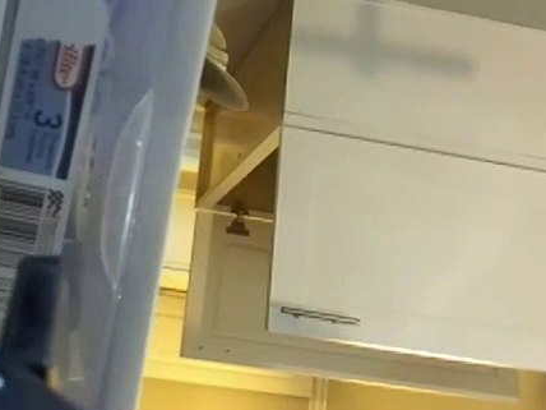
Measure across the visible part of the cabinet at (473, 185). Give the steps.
True size ≈ 71.6 cm
Endpoints: (453, 369), (491, 21)
Size in the image = √((491 − 453)² + (369 − 21)²) = 350 px
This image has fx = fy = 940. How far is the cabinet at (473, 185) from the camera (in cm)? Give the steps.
Distance from the camera = focal length × true size ÷ size in the image = 940 × 71.6 ÷ 350 = 192.3 cm
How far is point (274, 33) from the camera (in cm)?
198.5
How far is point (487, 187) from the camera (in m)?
1.872
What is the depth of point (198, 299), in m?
2.544
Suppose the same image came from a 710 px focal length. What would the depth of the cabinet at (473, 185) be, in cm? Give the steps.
Distance from the camera = focal length × true size ÷ size in the image = 710 × 71.6 ÷ 350 = 145.2 cm
